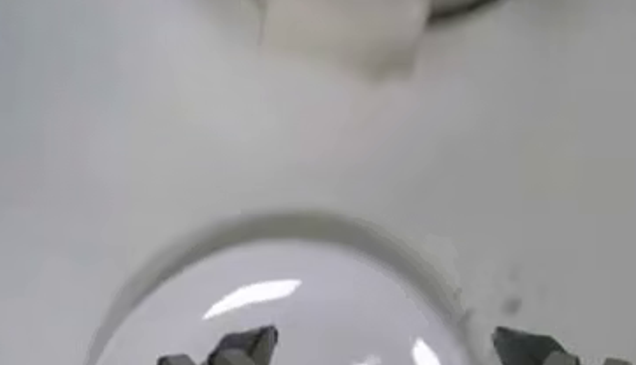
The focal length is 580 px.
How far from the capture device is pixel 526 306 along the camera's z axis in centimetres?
48.9

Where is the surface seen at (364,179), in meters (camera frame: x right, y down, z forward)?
(0.040, -0.002, 0.484)

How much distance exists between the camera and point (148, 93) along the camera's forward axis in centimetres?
47.4

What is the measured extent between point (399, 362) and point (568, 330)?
0.157 m

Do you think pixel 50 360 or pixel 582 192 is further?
pixel 582 192

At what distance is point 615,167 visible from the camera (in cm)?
50.4

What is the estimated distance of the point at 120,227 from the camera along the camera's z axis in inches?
18.29

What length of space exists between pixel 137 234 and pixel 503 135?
1.042ft

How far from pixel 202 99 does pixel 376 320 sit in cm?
23.0

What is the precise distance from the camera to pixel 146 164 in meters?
0.470

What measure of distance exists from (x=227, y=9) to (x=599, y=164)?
352mm

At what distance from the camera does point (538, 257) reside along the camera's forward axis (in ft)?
1.616

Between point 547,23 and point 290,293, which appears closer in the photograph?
point 290,293

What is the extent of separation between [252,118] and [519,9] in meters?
0.256

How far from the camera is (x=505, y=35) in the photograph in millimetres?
503

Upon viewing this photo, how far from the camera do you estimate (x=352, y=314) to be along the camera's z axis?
18.42 inches

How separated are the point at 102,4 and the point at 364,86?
22.0 cm

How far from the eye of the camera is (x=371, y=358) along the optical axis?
0.469 metres

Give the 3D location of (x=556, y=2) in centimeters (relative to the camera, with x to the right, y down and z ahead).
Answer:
(21.6, -16.2, 51.0)

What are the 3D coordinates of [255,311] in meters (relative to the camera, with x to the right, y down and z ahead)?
(-0.049, 0.103, 0.460)
